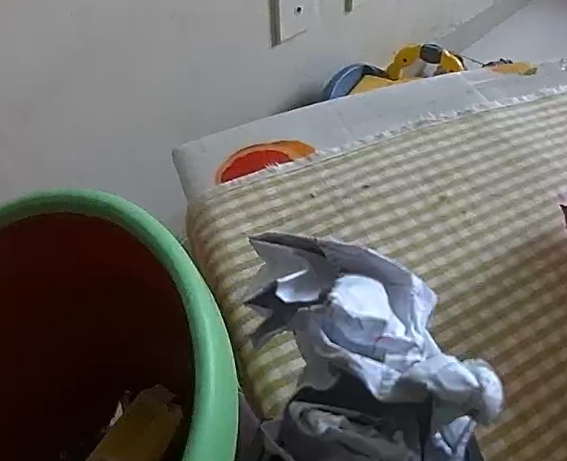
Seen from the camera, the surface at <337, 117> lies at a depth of 13.8 inches.
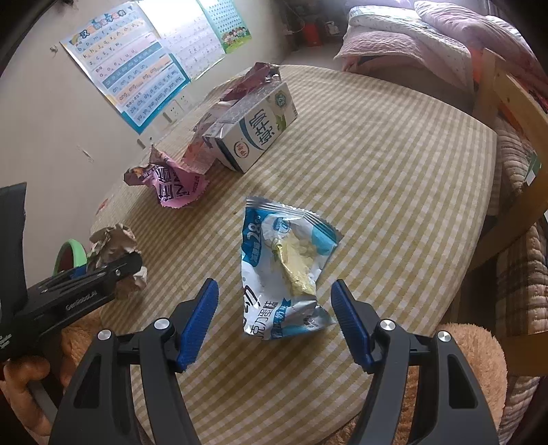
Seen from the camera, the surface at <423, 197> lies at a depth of 5.4 inches.
